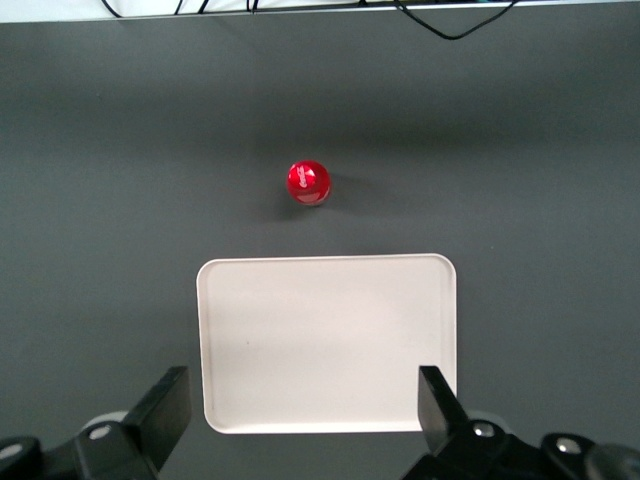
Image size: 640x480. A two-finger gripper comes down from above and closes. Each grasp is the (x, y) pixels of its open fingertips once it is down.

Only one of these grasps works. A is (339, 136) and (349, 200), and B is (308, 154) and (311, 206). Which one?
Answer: B

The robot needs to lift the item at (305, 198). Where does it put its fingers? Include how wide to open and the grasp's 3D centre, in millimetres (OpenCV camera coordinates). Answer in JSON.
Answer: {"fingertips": [[282, 197], [331, 168]], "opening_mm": 65, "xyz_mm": [-20, -65, 439]}

